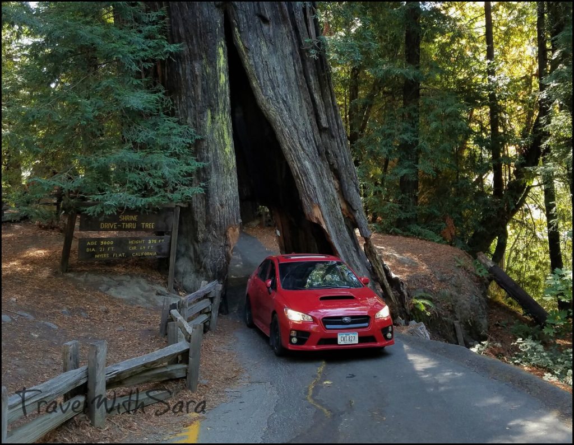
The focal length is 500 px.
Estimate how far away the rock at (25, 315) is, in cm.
864.1
